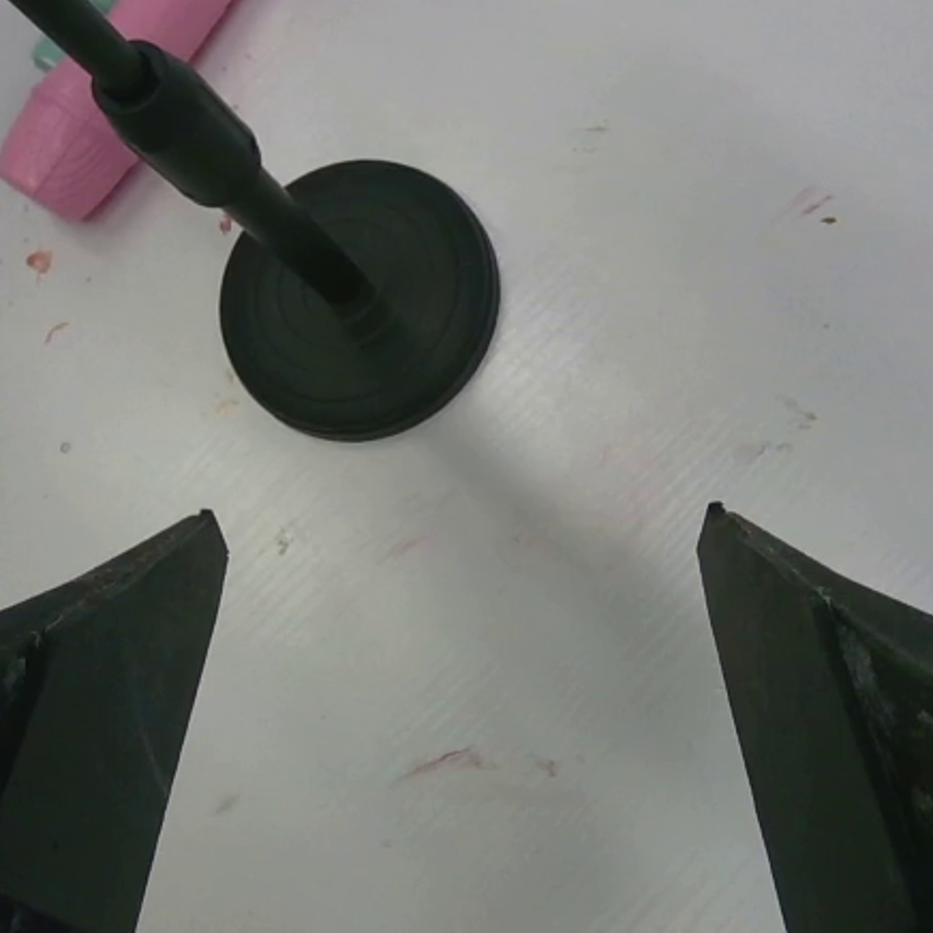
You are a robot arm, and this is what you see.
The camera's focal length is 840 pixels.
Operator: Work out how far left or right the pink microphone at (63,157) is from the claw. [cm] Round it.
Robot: Left by 16 cm.
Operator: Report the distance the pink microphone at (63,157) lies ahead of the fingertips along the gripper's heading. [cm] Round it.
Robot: 21 cm.
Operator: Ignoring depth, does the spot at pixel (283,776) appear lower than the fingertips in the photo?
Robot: Yes.
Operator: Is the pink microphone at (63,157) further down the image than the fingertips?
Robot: No.
